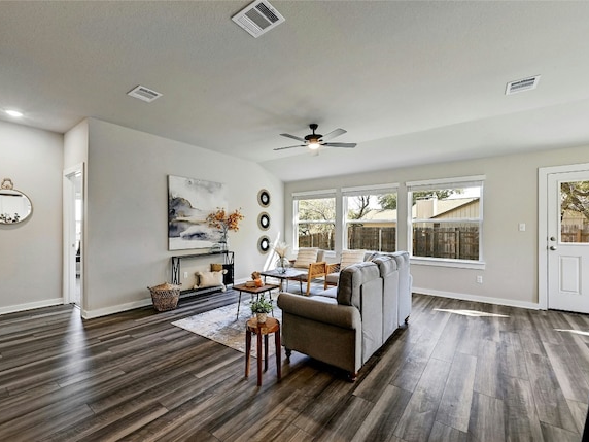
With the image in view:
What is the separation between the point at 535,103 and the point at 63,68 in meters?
5.26

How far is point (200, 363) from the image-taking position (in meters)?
2.65

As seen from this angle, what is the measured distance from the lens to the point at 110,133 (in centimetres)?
399

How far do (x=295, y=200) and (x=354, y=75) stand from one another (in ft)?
15.6

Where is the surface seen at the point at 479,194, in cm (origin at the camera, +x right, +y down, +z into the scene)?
(327, -48, 511)

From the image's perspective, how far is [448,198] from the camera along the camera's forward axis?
538cm

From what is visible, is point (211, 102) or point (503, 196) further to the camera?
point (503, 196)

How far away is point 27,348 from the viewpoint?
9.32 feet

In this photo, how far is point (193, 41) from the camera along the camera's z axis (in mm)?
2222

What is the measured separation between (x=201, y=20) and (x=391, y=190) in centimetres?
488

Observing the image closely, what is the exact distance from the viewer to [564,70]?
9.10 feet

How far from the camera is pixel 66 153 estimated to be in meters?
4.34

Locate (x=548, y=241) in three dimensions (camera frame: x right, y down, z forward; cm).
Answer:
(396, 32, 456)

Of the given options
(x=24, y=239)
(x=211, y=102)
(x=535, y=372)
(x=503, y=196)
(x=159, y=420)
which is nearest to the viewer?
(x=159, y=420)

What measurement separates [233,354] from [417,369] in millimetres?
1788

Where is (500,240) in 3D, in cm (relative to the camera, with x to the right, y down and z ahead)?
(349, 33, 490)

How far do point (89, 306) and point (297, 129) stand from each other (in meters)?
3.98

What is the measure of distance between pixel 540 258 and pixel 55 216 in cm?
784

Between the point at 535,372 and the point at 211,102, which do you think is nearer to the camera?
the point at 535,372

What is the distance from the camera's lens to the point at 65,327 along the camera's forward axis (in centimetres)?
345

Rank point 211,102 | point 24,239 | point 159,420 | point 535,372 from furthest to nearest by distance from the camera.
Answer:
point 24,239, point 211,102, point 535,372, point 159,420

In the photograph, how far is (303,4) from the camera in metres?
1.89
